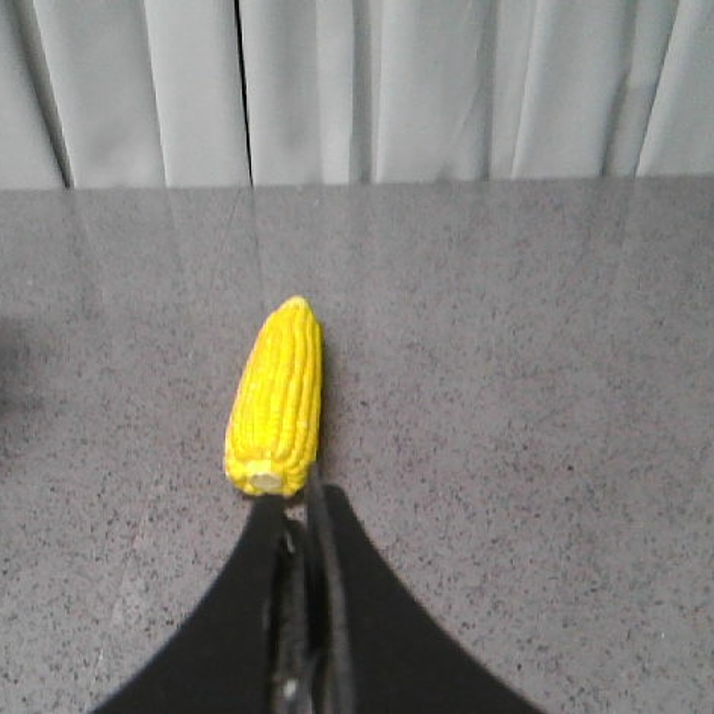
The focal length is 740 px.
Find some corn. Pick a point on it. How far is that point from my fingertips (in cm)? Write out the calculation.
Where the fingertips would meet: at (306, 549), depth ≈ 11.7 cm
Corn: at (273, 424), depth ≈ 40.1 cm
Ahead = object depth − fingertip depth = 40.1 − 11.7 = 28.4 cm
Right of the fingertips ≈ -1.1 cm
Down from the fingertips ≈ 1.1 cm
Straight-line distance = √(ahead² + right² + down²) = √(28.4² + (-1.1)² + 1.1²) = 28.4 cm
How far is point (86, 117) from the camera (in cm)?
75.1
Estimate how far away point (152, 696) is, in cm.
6.5
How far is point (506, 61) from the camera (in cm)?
69.3
